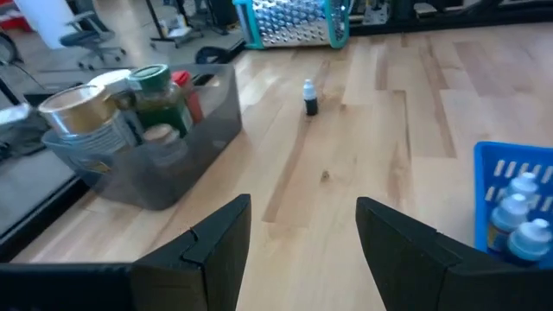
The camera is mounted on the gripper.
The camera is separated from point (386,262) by 0.083 metres.
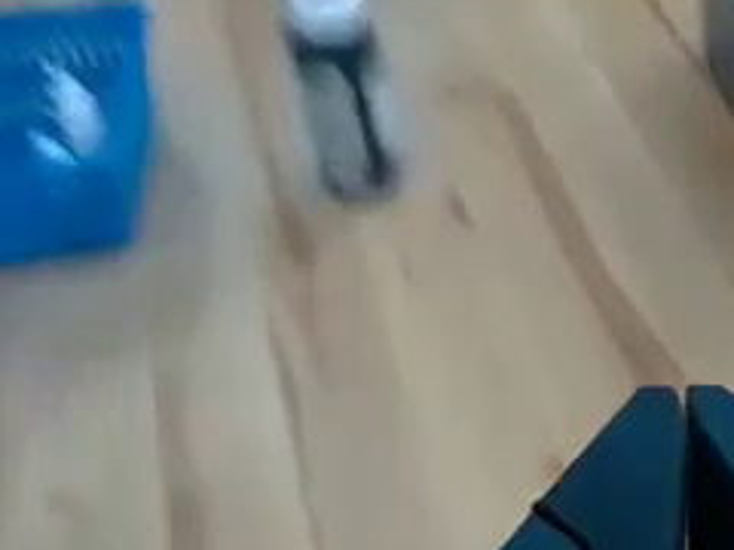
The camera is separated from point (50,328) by 0.422 metres.
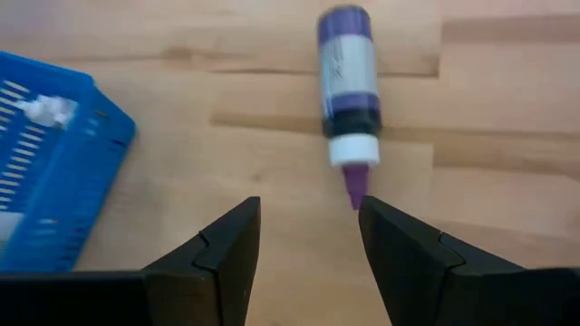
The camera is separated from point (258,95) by 0.217 metres.
